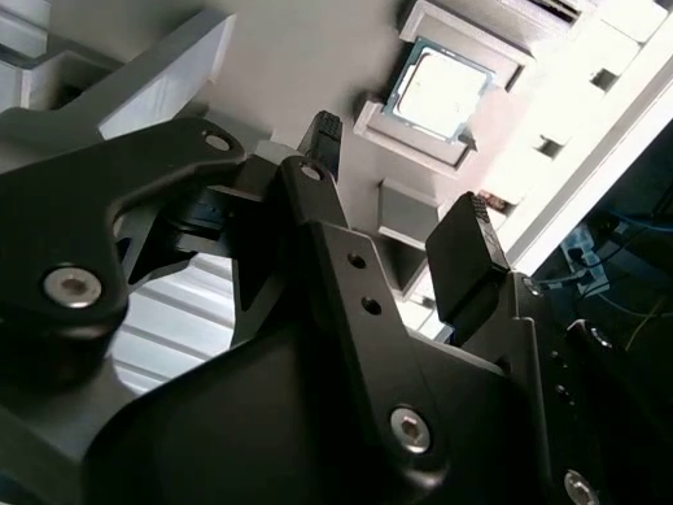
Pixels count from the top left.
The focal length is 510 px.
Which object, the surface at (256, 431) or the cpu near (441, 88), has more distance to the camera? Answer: the cpu near (441, 88)
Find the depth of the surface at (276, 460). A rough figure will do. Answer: 64 mm
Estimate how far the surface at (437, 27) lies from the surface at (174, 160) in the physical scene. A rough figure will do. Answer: 152 mm
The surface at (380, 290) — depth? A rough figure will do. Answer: 89 mm
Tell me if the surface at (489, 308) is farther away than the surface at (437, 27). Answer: no
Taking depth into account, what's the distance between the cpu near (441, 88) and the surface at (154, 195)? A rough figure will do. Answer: 162 mm
